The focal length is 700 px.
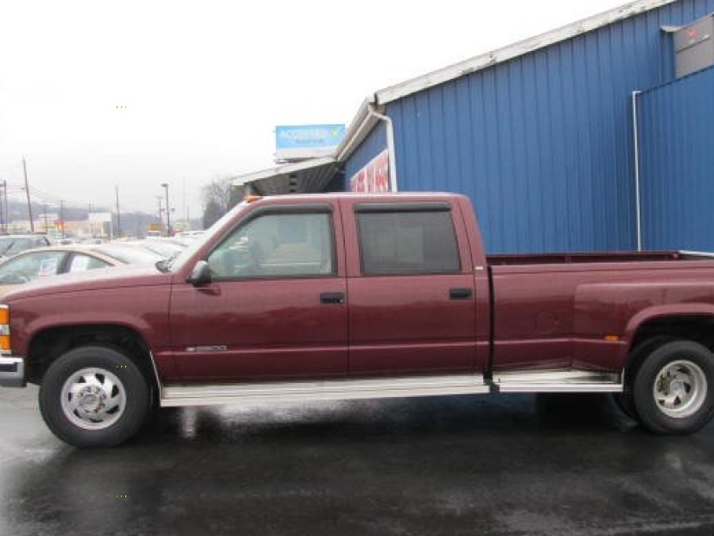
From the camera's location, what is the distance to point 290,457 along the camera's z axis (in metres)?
5.17

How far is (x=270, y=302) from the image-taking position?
5.18m

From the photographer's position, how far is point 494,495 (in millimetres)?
4348

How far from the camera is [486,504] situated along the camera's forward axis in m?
4.21

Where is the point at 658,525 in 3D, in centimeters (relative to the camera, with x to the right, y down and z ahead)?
(168, 144, 387)

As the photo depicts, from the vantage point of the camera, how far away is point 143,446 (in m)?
5.48

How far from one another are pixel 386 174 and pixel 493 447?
6.77 m

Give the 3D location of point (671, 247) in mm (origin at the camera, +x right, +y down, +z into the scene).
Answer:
(4759, -308, 10472)

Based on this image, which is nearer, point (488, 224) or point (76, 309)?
point (76, 309)

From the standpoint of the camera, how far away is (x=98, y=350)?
5.31 metres

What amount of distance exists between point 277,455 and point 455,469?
1.32 m

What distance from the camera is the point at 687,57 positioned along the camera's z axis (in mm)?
10934

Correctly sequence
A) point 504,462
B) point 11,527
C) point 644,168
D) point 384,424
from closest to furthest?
point 11,527 → point 504,462 → point 384,424 → point 644,168

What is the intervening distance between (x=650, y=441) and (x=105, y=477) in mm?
3987

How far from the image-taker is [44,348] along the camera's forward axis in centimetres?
548

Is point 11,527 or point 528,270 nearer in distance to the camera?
point 11,527

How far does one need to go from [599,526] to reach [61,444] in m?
4.04

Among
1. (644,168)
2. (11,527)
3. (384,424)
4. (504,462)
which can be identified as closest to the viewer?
(11,527)

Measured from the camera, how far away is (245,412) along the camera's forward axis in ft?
21.1

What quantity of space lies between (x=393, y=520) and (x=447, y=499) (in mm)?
444

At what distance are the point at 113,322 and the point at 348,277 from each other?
173cm

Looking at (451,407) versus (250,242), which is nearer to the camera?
(250,242)

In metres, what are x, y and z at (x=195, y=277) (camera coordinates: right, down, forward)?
(-1.16, 0.06, 5.11)
